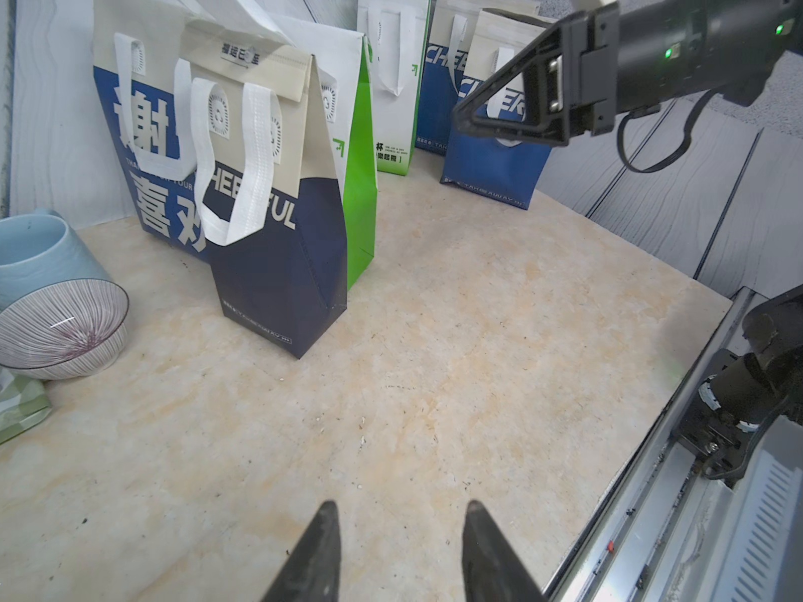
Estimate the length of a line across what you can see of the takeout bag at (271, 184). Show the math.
Actual size ≈ 12.2 cm
Edge pixels: (193, 198), (336, 173)
Apparent size = √((336 − 193)² + (198 − 173)²) = 145 px
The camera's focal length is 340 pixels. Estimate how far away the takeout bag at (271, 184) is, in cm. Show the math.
Distance from the camera = focal length × actual size / apparent size = 340 × 12.2 / 145 = 28.6 cm
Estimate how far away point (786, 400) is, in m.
0.346
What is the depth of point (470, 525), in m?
0.084
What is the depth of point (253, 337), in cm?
40.0
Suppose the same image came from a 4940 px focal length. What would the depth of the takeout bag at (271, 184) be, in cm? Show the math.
Distance from the camera = focal length × actual size / apparent size = 4940 × 12.2 / 145 = 415.6 cm
